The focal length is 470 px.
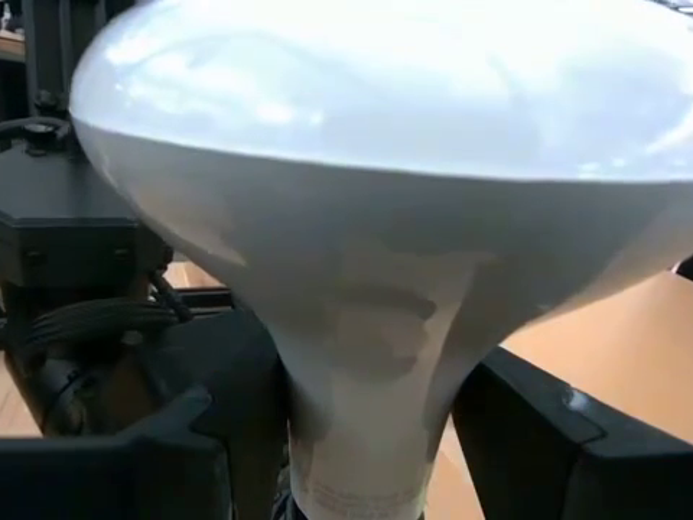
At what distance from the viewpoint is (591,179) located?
0.052m

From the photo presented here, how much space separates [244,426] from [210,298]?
0.525m

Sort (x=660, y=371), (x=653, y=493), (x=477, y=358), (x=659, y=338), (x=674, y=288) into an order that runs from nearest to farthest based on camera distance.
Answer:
1. (x=653, y=493)
2. (x=477, y=358)
3. (x=660, y=371)
4. (x=659, y=338)
5. (x=674, y=288)

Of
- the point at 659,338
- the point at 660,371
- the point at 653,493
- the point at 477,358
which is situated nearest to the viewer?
the point at 653,493

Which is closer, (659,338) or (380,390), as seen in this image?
(380,390)

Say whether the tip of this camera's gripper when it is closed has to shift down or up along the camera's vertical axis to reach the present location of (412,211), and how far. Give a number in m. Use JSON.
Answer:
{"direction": "up", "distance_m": 0.025}

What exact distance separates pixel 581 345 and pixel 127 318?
0.647m

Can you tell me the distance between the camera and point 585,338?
684 mm

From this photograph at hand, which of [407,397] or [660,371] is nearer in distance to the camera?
[407,397]

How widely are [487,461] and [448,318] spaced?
0.035 metres

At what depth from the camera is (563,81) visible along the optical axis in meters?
0.055

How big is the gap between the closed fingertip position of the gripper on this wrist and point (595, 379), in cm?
58.4

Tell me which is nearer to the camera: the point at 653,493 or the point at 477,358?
the point at 653,493

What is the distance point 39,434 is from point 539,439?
1.364ft

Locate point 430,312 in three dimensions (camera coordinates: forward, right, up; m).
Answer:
(0.064, 0.011, -0.007)

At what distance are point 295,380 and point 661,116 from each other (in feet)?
0.213

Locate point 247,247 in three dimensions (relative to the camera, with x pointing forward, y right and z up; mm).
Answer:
(60, -13, 2)

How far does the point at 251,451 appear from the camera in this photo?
6.7 cm

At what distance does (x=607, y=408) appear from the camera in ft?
0.226

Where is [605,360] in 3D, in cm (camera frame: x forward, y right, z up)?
(63.9, 34.8, -13.5)

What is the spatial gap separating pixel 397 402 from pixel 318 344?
0.018 meters

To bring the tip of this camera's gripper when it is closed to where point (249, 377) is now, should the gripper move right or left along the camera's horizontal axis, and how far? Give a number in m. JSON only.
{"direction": "left", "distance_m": 0.022}

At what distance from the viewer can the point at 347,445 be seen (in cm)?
8.4

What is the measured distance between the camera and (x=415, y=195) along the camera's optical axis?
2.08 inches

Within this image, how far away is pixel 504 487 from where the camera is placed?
0.254 feet

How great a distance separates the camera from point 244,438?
6.3cm

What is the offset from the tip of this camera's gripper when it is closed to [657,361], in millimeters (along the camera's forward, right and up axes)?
(557, 429, -124)
